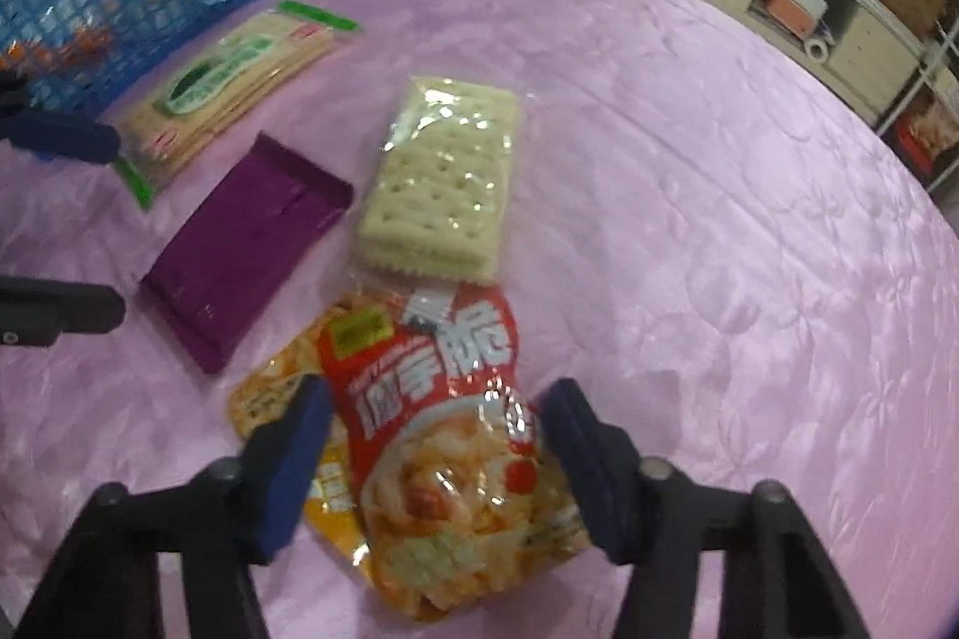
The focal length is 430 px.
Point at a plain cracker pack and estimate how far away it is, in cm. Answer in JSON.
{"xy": [438, 184], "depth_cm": 12.5}
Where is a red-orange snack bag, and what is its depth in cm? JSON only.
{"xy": [438, 429], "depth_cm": 9.4}
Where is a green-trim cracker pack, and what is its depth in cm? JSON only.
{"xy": [228, 79], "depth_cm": 15.7}
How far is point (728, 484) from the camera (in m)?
0.101
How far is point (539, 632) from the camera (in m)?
0.085
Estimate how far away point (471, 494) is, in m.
0.087
